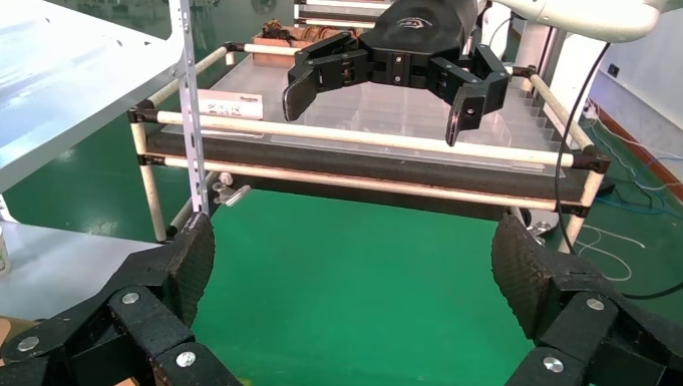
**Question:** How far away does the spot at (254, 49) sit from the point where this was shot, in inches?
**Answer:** 60.6 in

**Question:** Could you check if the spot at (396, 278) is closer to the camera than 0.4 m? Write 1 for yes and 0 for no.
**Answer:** 0

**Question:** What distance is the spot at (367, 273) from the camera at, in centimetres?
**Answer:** 69.6 cm

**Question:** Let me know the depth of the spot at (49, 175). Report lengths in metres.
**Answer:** 2.337 m

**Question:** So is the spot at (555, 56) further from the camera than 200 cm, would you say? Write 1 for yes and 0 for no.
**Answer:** 0

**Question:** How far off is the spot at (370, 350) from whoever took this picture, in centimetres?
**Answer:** 57.0 cm

